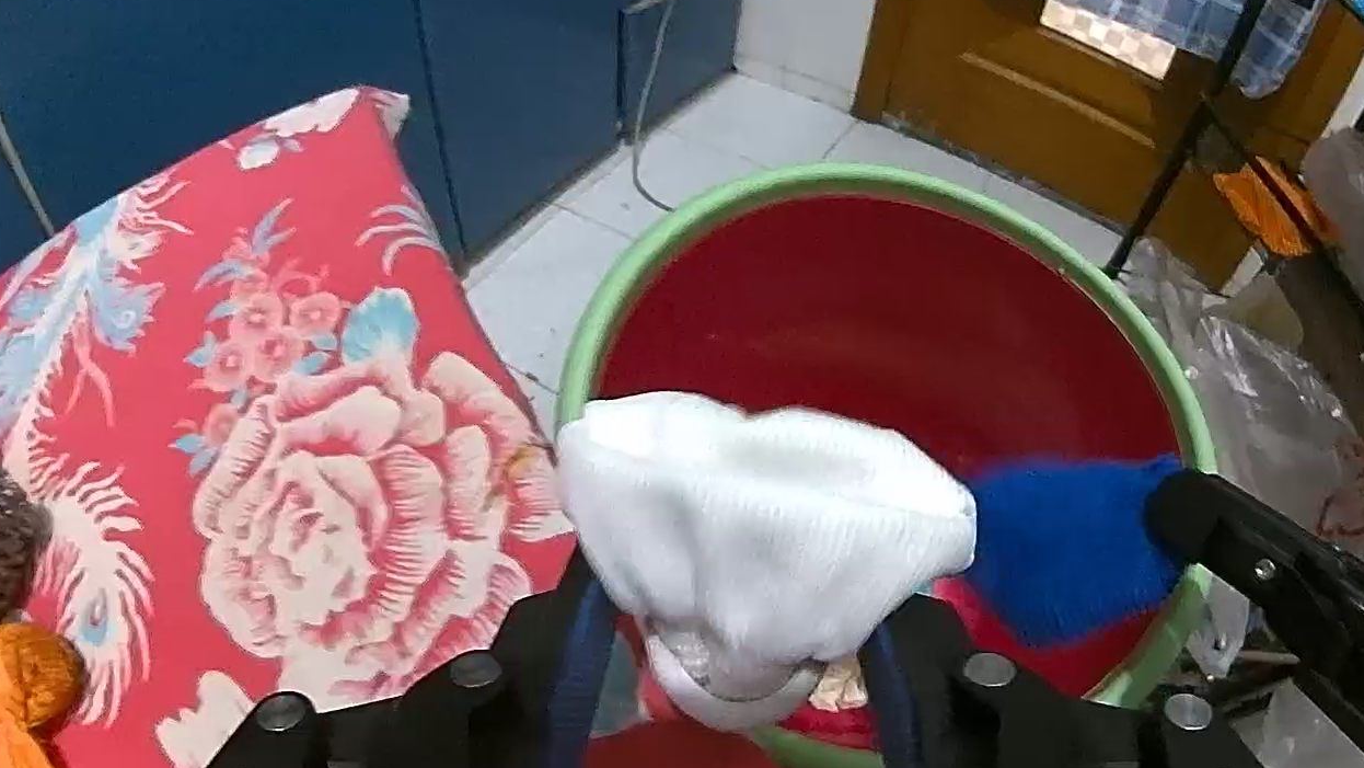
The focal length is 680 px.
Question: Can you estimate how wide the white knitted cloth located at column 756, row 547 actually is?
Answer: About 4.4 centimetres.

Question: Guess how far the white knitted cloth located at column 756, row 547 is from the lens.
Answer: About 8.8 centimetres.

